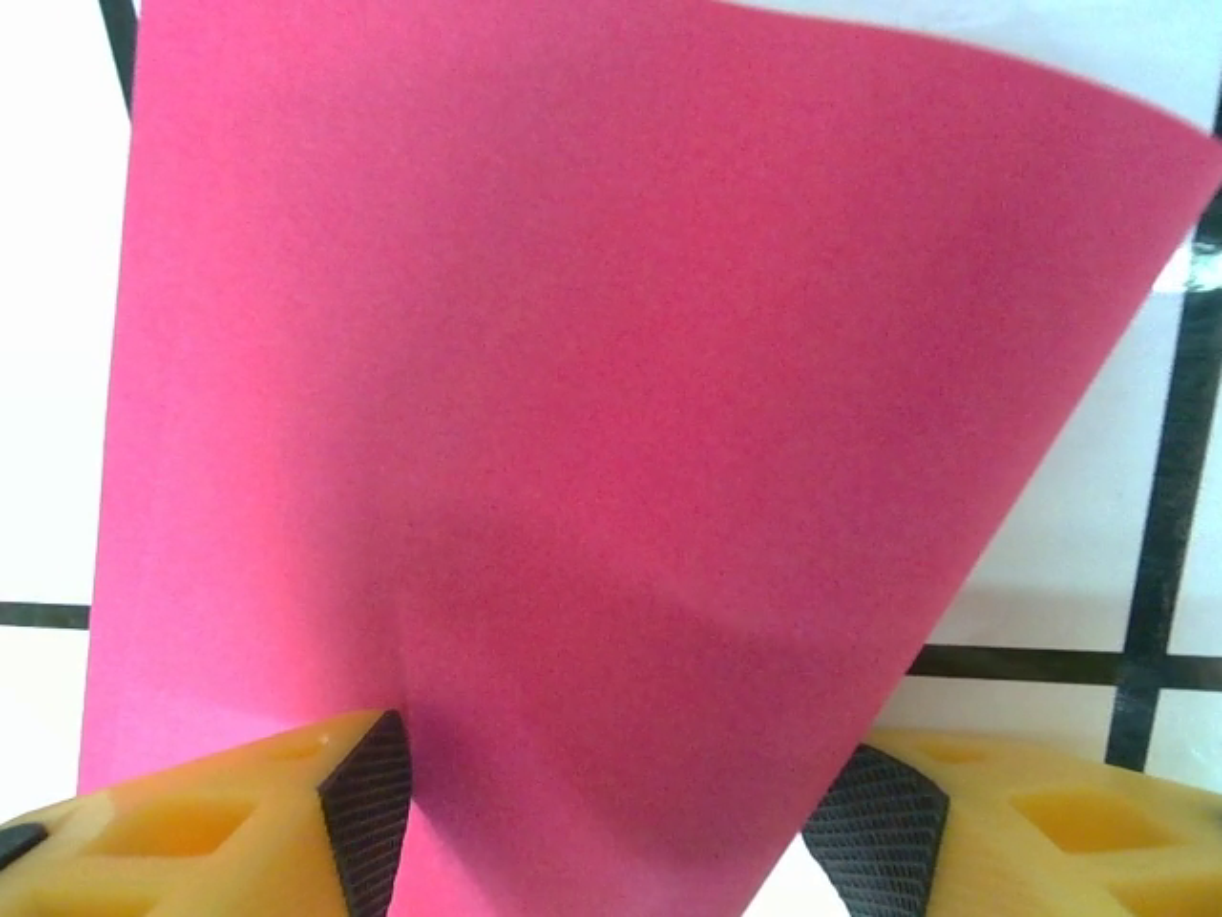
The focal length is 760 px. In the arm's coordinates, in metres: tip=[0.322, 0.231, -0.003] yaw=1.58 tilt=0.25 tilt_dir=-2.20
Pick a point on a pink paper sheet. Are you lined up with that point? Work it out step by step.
Pink paper sheet: at (600, 362)
Spot straight below the gripper: (627, 745)
Offset right in the image: about 0.000 m
Offset up in the image: about 0.049 m
Image right, in the arm's axes = (cos(yaw), sin(yaw)) = (cos(1.58), sin(1.58)) = (-0.009, 1.000)
Image up, in the arm's axes = (-sin(yaw), cos(yaw)) = (-1.000, -0.009)
Move = offset right * image right + offset up * image up = 0.000 * (-0.009, 1.000) + 0.049 * (-1.000, -0.009) = (-0.049, 0.000) m
New position = tip + move = (0.322, 0.231) + (-0.049, 0.000) = (0.273, 0.231) m
Distance to move = sqrt((-0.049)^2 + 0.000^2) = 0.049 m
Lined up (within 0.02 m)? 0.049 >= 0.02, so no
